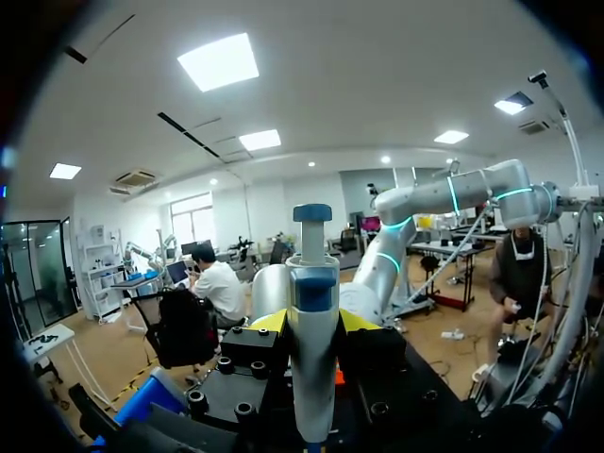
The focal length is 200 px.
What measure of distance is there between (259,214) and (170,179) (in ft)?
8.261

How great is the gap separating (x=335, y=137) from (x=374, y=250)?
3.272m

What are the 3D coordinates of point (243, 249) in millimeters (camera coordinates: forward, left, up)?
(2416, 858, -170)

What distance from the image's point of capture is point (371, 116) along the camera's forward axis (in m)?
2.494

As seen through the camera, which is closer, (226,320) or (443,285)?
(226,320)

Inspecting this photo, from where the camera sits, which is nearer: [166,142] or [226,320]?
[226,320]

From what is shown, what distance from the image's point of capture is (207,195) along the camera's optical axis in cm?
533.3

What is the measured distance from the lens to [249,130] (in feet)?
8.244

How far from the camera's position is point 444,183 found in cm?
44.8

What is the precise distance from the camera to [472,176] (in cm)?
39.4

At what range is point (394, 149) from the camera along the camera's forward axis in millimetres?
3720

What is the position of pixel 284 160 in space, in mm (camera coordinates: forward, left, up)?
(3915, 554, 1555)

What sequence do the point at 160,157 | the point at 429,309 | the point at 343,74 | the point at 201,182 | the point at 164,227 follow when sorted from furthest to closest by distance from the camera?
the point at 164,227, the point at 201,182, the point at 160,157, the point at 429,309, the point at 343,74

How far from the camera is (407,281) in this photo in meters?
2.322

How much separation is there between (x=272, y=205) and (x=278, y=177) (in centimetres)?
77.1

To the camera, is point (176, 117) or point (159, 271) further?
point (159, 271)

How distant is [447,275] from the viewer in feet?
9.903

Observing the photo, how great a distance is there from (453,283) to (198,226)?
6.341 m

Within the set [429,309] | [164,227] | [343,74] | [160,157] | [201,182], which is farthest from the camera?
[164,227]

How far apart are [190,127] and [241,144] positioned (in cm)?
107.3

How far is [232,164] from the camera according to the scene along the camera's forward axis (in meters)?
3.592

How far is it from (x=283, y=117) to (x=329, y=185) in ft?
10.558

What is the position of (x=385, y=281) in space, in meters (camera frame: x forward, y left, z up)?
(0.424, -0.168, -0.103)
